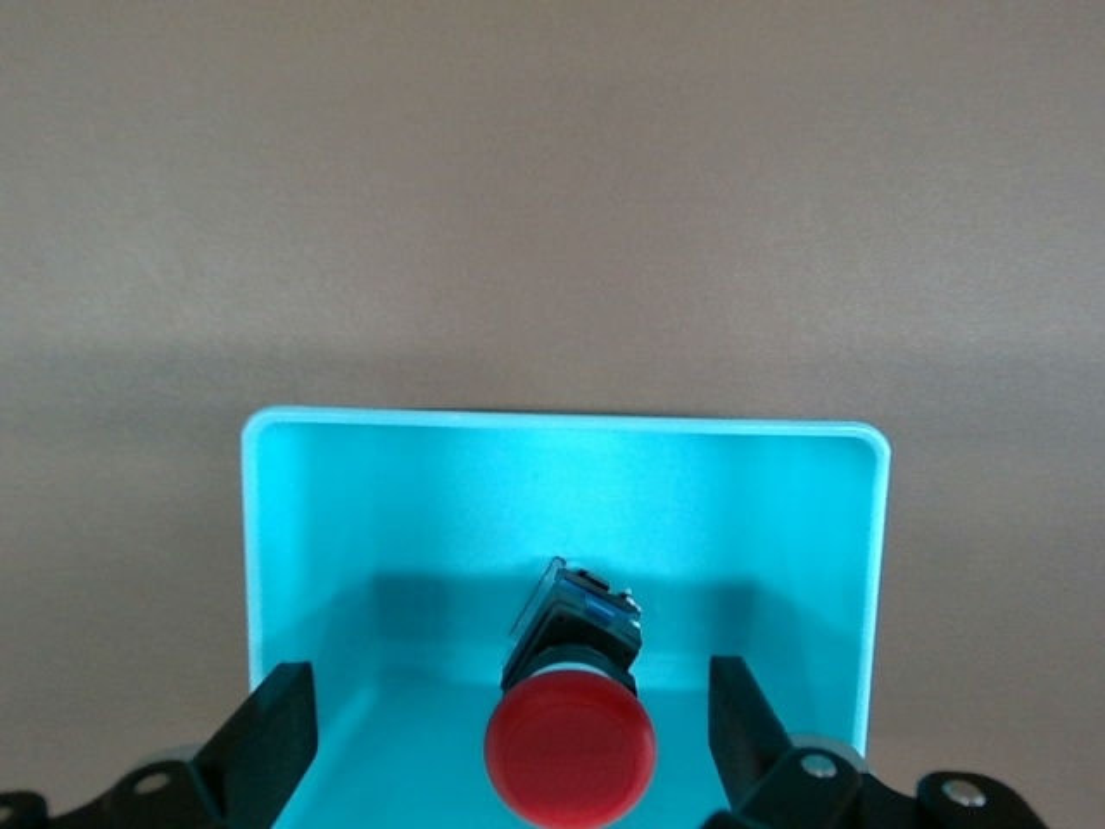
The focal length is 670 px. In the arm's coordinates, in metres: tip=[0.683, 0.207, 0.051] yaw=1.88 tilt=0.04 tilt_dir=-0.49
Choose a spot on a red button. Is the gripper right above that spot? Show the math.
Red button: at (572, 757)
Where the gripper would land: (515, 675)
Gap right in the picture ≈ 0.013 m
Gap up in the picture ≈ -0.011 m
Picture right, in the arm's axes = (cos(yaw), sin(yaw)) = (cos(1.88), sin(1.88)) = (-0.304, 0.953)
Picture up, in the arm's axes = (-sin(yaw), cos(yaw)) = (-0.953, -0.304)
Move = gap right × picture right + gap up × picture up = 0.013 × (-0.304, 0.953) + (-0.011) × (-0.953, -0.304) = (0.007, 0.016) m
Target = tip + move = (0.683, 0.207) + (0.007, 0.016) = (0.690, 0.223) m
Length of the move = √(0.007² + 0.016²) = 0.017 m
Lined up (within 0.02 m)? 0.017 < 0.02, so yes
